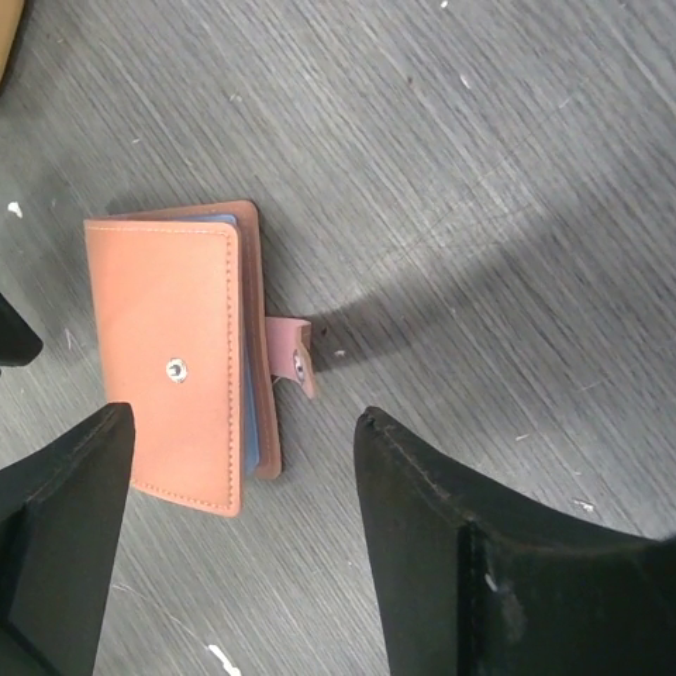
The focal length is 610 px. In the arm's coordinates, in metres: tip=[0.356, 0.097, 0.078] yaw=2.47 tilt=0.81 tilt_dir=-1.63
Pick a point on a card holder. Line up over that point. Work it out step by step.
Card holder: at (195, 348)
Going straight down, the gripper lands at: (347, 356)
Error right in the picture ~ -0.048 m
Error up in the picture ~ 0.001 m
Picture right, in the arm's axes = (cos(yaw), sin(yaw)) = (cos(2.47), sin(2.47)) = (-0.783, 0.622)
Picture up, in the arm's axes = (-sin(yaw), cos(yaw)) = (-0.622, -0.783)
Move = error right * picture right + error up * picture up = -0.048 * (-0.783, 0.622) + 0.001 * (-0.622, -0.783) = (0.037, -0.031) m
Target = tip + move = (0.356, 0.097) + (0.037, -0.031) = (0.393, 0.066) m
Length of the move = sqrt(0.037**2 + (-0.031)**2) = 0.048 m
Lined up already (within 0.02 m)? 0.048 >= 0.02, so no
